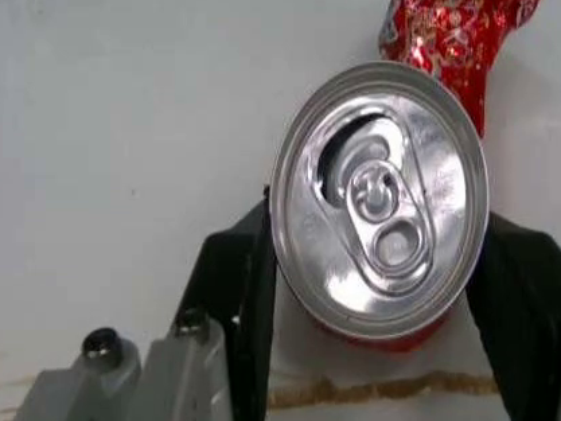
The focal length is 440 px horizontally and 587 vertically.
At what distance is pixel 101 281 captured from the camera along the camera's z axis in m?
0.142

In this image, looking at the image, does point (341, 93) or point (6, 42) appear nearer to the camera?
point (341, 93)

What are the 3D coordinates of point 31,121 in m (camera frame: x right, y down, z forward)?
(-0.105, -0.028, 0.195)

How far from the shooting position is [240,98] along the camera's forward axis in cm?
18.1

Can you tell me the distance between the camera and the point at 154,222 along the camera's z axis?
15.2 centimetres

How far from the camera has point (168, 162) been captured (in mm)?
167

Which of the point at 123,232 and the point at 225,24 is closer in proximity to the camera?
the point at 123,232

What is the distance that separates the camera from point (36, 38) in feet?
0.766

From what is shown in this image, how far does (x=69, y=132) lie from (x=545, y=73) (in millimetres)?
192

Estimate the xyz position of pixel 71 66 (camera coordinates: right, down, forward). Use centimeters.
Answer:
(-9.7, -5.0, 21.4)

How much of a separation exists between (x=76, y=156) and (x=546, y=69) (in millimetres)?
187

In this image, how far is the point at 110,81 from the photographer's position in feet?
0.664

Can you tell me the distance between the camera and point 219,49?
0.667 ft

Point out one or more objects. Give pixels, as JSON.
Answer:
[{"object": "crushed red can", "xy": [396, 188]}]

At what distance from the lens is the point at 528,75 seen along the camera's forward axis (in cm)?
16.3

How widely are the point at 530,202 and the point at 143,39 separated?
17.9cm

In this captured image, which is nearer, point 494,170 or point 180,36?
point 494,170

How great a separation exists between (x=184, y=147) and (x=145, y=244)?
36 millimetres
